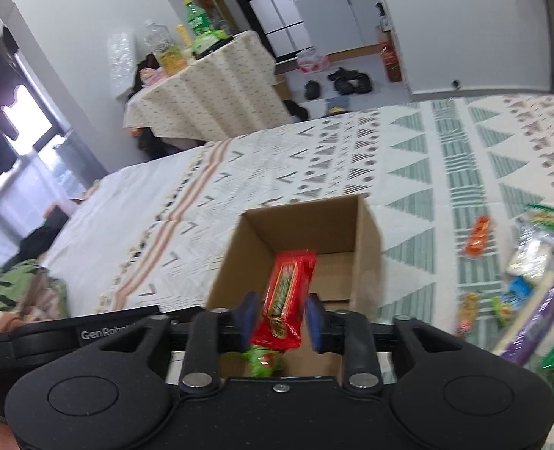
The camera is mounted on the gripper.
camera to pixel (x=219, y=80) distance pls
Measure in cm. 81.4
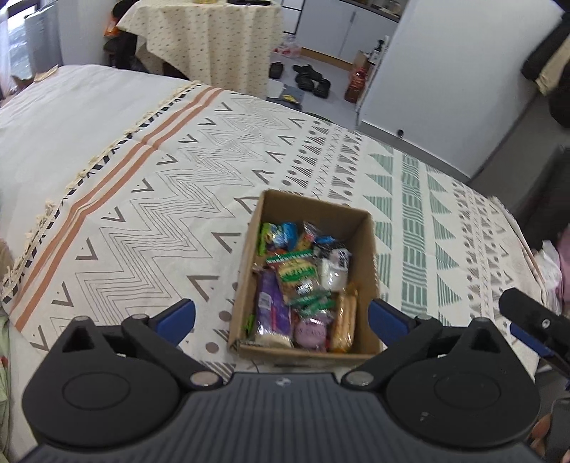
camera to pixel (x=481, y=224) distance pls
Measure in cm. 57.7
